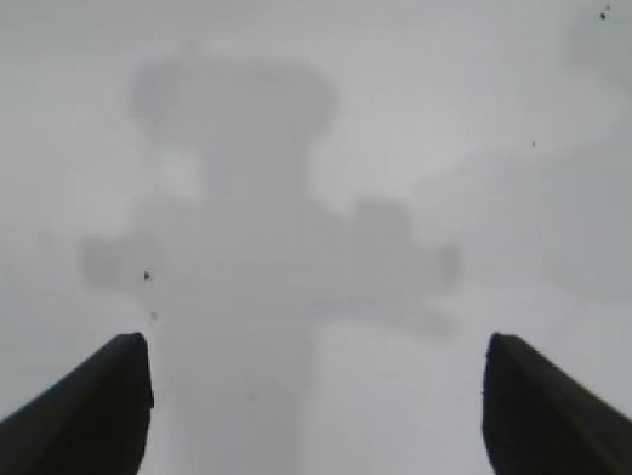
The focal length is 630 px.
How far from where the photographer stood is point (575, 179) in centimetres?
27.9

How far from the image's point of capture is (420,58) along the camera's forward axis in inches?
10.80

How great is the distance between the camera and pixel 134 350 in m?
0.112

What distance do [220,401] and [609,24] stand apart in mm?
243

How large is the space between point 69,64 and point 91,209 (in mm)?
65

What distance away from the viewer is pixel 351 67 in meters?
0.276

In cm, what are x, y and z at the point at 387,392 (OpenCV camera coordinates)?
(3.4, 7.4, 29.8)

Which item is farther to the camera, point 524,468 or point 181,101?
point 181,101

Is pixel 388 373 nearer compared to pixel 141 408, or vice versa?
pixel 141 408

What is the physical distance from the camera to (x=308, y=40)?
0.276 meters

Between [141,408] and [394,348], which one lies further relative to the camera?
[394,348]

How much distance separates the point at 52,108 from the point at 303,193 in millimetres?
120

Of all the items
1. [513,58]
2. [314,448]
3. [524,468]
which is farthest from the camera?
[314,448]

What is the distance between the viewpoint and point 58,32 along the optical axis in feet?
0.921

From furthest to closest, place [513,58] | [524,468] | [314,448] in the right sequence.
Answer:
[314,448] → [513,58] → [524,468]

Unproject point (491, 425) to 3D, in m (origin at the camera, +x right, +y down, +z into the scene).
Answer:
(0.033, 0.035, 0.118)

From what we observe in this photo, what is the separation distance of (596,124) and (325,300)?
0.143 metres

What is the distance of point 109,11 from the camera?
278 mm

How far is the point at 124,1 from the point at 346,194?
12.9 centimetres

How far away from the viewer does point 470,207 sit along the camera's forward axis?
0.929ft

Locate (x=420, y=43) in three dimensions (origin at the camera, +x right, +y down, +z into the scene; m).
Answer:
(0.045, -0.084, 0.273)

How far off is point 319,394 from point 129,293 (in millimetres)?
102

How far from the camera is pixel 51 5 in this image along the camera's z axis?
10.99 inches
